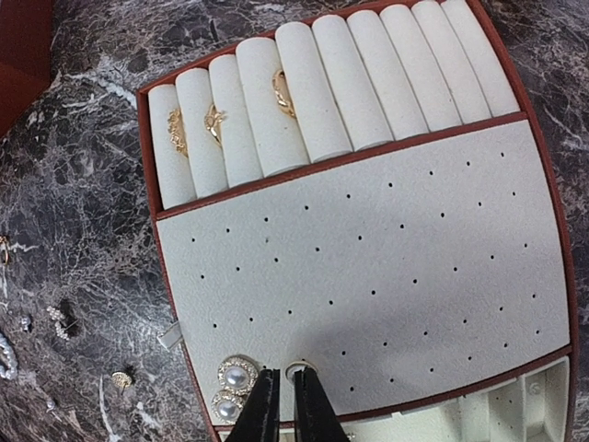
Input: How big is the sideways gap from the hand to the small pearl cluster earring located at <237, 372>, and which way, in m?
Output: left by 0.018
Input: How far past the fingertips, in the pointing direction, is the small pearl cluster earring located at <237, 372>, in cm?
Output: 0.8
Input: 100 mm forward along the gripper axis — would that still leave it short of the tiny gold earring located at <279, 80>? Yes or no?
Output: No
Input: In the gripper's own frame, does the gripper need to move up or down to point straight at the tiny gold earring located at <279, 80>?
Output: up
